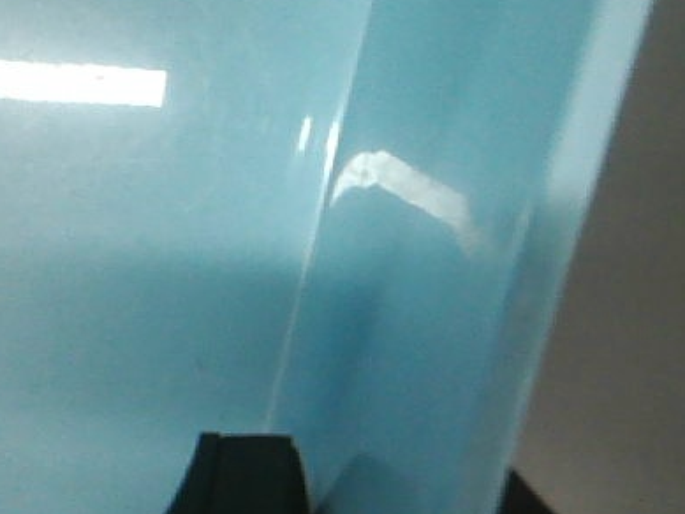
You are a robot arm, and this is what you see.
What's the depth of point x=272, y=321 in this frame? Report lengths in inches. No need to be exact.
I'd say 7 inches.
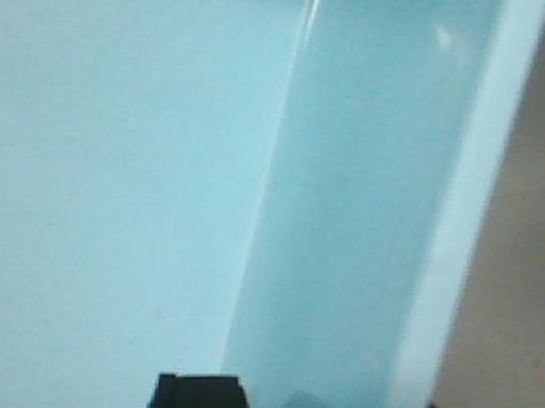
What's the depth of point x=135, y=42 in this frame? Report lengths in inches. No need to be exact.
I'd say 6 inches.
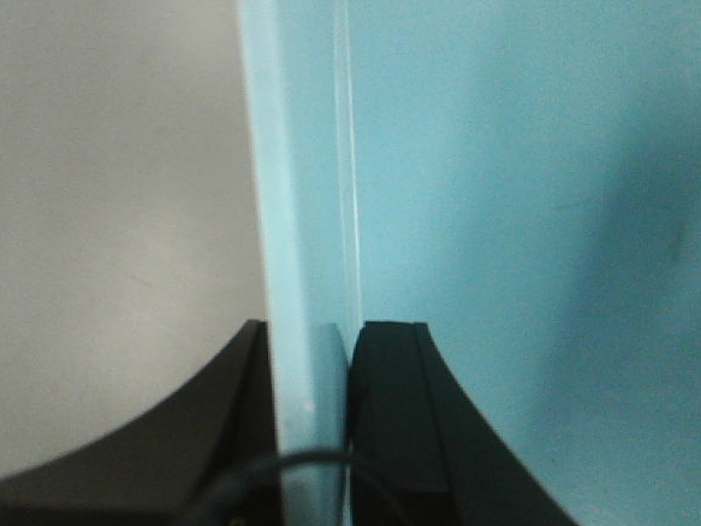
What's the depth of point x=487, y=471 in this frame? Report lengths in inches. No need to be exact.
I'd say 3 inches.
